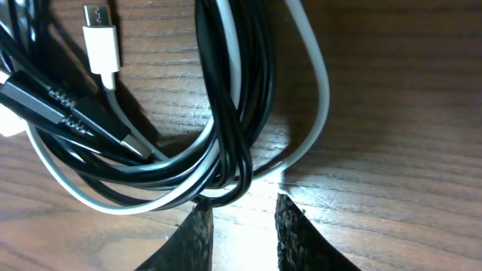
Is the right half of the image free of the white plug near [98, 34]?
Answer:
yes
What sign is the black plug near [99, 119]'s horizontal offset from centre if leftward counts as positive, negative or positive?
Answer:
positive
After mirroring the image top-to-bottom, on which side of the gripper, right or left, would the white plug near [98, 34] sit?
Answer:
left
